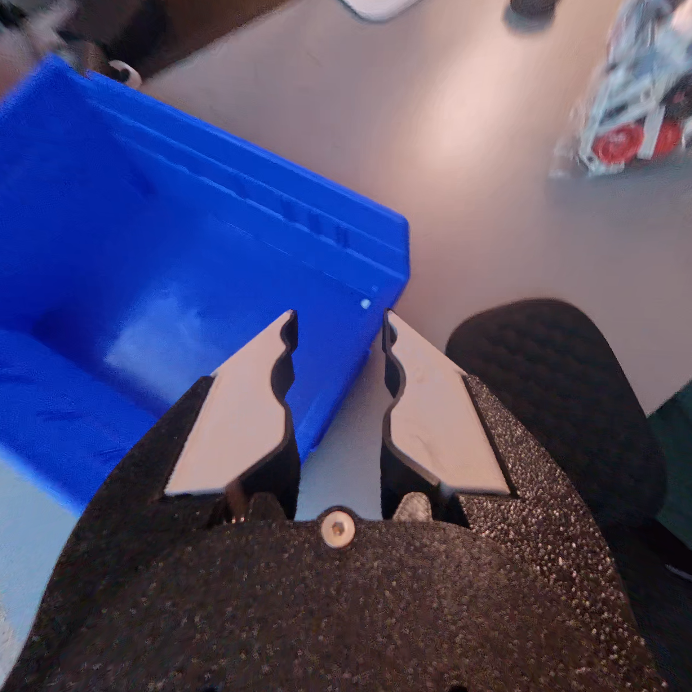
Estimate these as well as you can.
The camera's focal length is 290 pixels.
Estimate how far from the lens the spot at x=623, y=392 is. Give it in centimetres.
21.9 cm
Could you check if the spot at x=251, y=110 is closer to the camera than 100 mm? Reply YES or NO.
NO
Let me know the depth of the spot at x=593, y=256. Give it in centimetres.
26.4 cm
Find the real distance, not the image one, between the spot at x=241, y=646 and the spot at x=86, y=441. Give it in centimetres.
19.8 cm
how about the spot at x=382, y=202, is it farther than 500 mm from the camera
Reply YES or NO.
NO
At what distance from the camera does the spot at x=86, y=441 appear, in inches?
6.9 in
